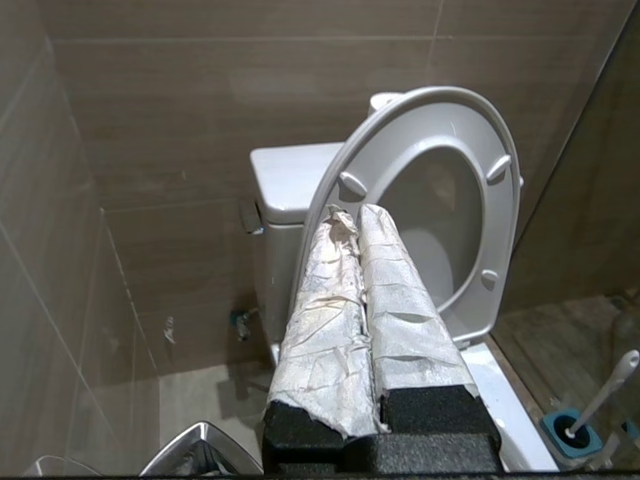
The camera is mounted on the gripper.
true distance pixel <36, 177> to pixel <113, 364>:
39.3 cm
range pixel <564, 261> to pixel <186, 390>:
117.5 cm
proximity winner pixel <186, 390> vs pixel <113, 364>:
pixel <113, 364>
camera-to-pixel <36, 177> distance:
49.7 cm
range to pixel <176, 371>:
123.2 cm
true distance pixel <469, 122> to pixel <176, 371>:
105.4 cm
